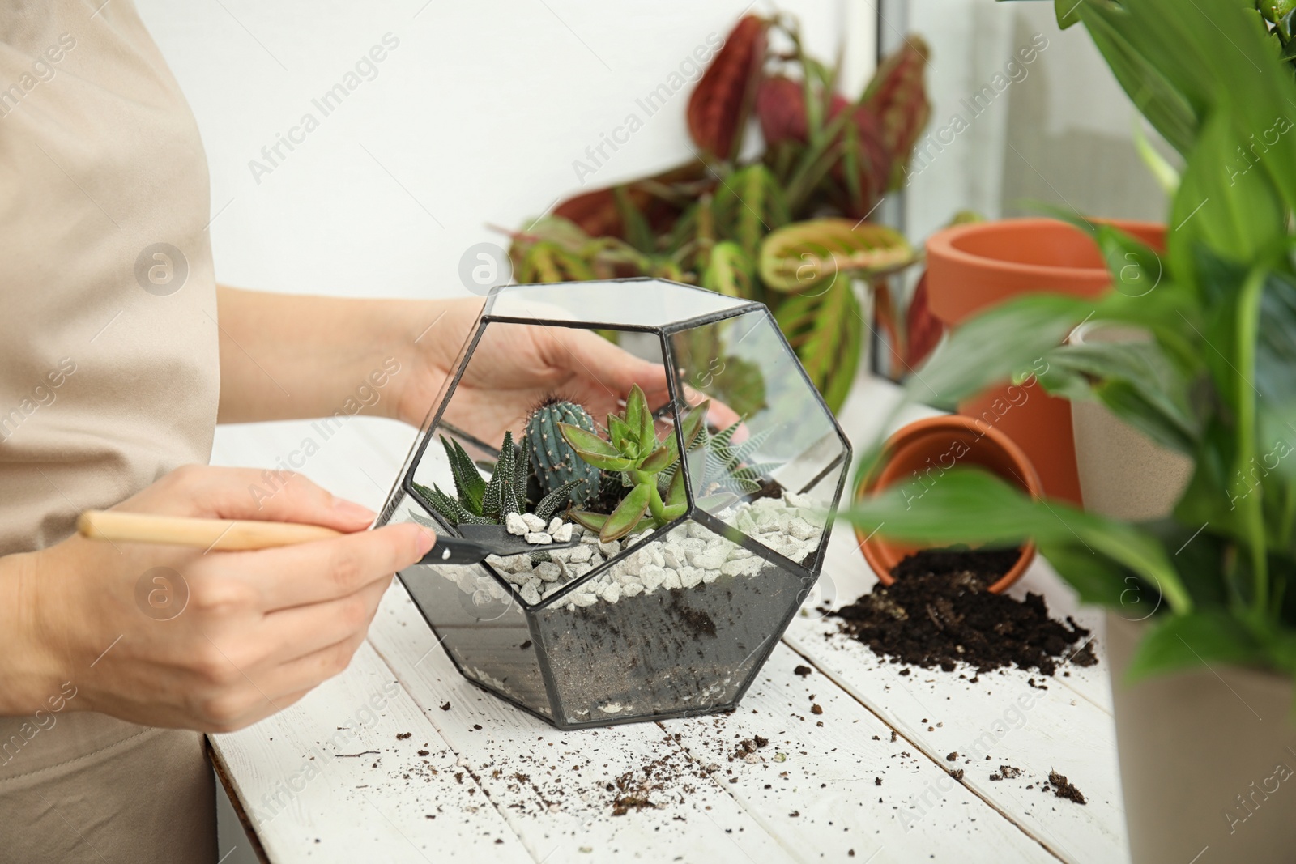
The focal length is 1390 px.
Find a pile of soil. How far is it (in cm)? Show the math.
Pixel: (962, 617)
Endpoints: (829, 611), (1092, 643)
Size in pixels = √((1092 - 829)² + (643 - 611)²) = 265 px
Physical size ≈ 13.1 cm
Depth = focal length · physical size / size in pixels = 1390 · 13.1 / 265 = 68.7 cm
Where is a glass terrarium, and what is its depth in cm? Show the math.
Pixel: (626, 500)
Endpoints: (525, 706), (723, 298)
Size in pixels = √((723 - 525)² + (706 - 298)²) = 454 px
Physical size ≈ 20.4 cm
Depth = focal length · physical size / size in pixels = 1390 · 20.4 / 454 = 62.5 cm
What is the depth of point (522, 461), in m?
0.633
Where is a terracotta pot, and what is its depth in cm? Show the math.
Pixel: (1002, 278)
Endpoints: (1010, 219), (1049, 494)
Size in pixels = √((1049 - 1010)² + (494 - 219)²) = 278 px
Physical size ≈ 15.3 cm
Depth = focal length · physical size / size in pixels = 1390 · 15.3 / 278 = 76.5 cm
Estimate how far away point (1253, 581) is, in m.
0.420
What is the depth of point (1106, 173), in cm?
97.9
